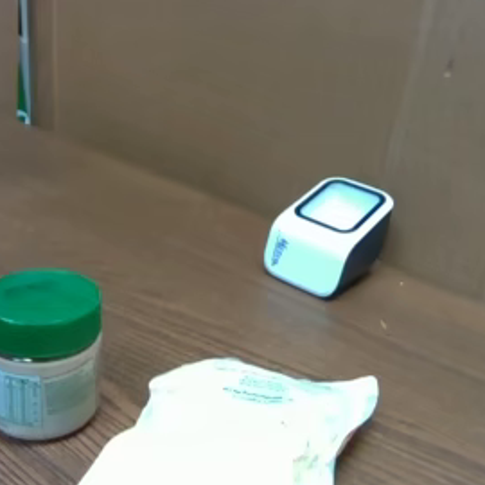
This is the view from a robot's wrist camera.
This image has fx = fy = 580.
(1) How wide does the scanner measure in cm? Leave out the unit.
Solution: 10.8
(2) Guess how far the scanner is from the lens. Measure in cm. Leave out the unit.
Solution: 56.6
